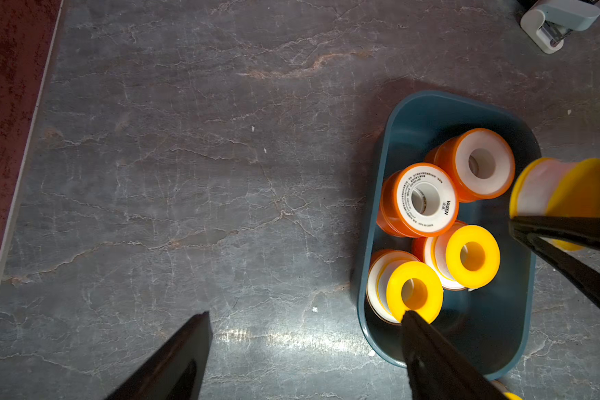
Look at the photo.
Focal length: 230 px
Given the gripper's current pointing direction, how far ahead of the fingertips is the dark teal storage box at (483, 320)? 10.2 cm
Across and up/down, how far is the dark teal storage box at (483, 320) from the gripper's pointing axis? right: 19.4 cm, then down: 14.0 cm
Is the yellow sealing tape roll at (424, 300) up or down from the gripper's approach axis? down
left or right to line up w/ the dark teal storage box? right
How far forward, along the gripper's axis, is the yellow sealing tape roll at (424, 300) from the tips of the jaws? 9.4 cm
